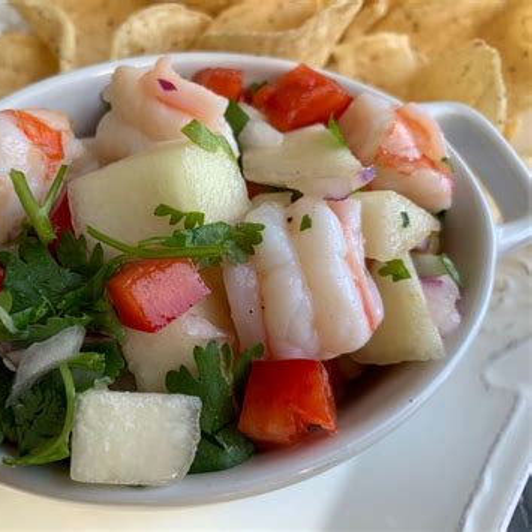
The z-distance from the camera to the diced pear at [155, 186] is 23.2cm.
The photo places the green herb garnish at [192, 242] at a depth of 22.5cm.
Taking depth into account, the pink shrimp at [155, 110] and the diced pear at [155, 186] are 2.5cm apart.
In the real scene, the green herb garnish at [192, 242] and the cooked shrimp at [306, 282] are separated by 2.2cm, point to point.
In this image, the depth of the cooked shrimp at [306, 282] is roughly 23.0cm.
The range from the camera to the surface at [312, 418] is 22.9cm.
